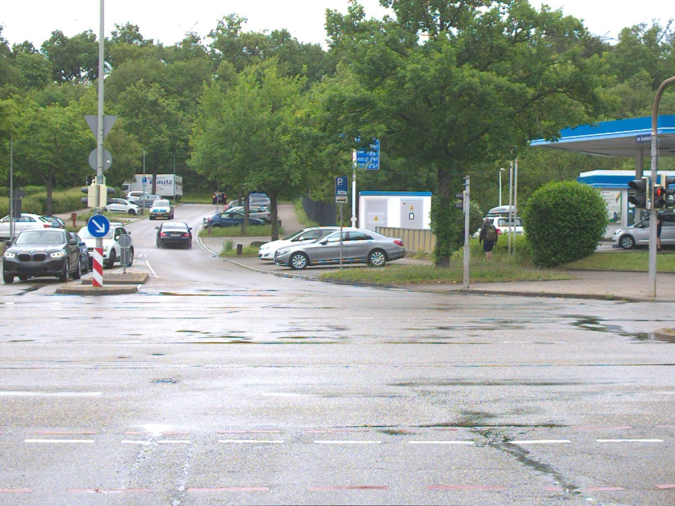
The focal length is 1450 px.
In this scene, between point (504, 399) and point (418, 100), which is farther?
point (418, 100)

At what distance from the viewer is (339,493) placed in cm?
850

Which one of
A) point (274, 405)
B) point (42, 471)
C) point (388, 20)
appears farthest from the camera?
point (388, 20)

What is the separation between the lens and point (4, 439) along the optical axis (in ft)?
35.5

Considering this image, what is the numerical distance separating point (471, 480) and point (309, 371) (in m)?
7.05

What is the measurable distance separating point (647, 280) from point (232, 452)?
32.1m

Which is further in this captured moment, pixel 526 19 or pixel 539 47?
pixel 539 47

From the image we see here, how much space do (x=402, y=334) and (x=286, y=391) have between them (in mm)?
8318

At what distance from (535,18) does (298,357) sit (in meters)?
27.4

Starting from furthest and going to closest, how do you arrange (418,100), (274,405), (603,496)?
(418,100)
(274,405)
(603,496)

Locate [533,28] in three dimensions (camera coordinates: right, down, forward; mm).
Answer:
(6066, -6897, 44614)

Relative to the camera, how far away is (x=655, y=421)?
12.2 metres

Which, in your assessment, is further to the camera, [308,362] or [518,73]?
[518,73]

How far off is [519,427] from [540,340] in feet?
31.6

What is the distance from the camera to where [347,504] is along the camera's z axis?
8.20 meters

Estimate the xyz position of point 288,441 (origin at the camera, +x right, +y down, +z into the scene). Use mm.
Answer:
(-364, 1404, 10838)

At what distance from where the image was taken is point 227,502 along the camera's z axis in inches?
325

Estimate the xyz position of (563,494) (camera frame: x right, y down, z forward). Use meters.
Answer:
(1.37, 1.45, 8.74)

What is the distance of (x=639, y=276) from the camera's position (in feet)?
142

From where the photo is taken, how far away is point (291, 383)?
49.7 ft

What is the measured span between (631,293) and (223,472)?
1075 inches

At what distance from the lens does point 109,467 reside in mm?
9504

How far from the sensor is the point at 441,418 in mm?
12258
